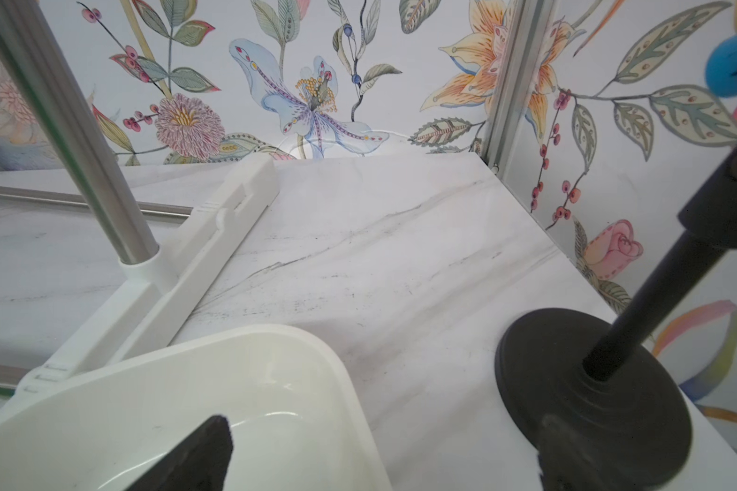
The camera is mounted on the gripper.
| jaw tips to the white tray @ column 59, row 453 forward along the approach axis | 0.03 m. |
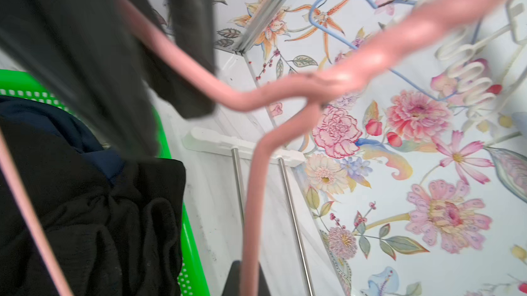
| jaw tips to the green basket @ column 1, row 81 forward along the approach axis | 0.19 m. |
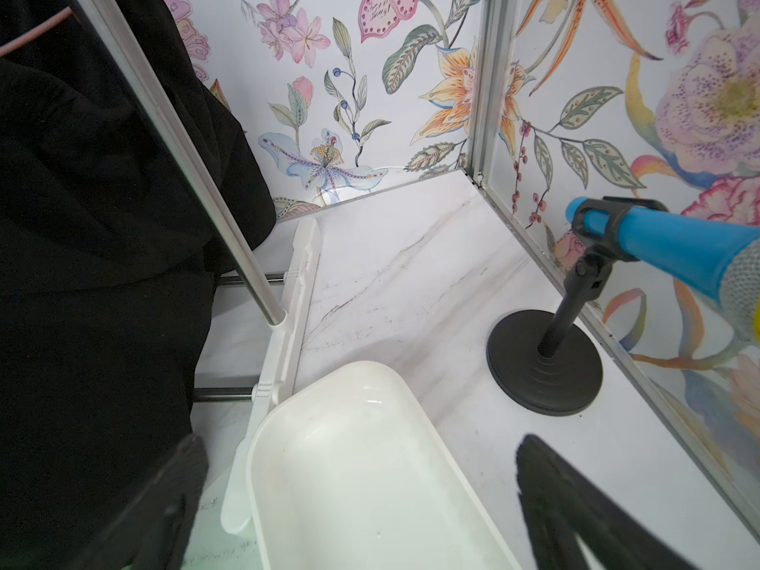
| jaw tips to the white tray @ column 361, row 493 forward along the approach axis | 0.13 m. |
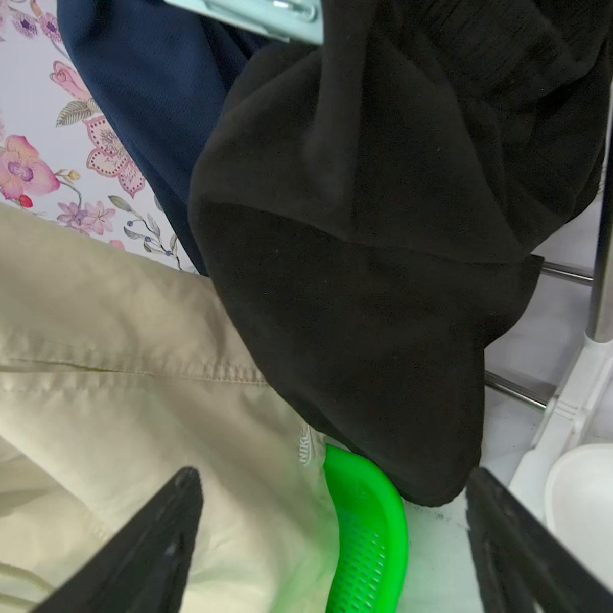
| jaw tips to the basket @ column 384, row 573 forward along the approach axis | 0.09 m. |
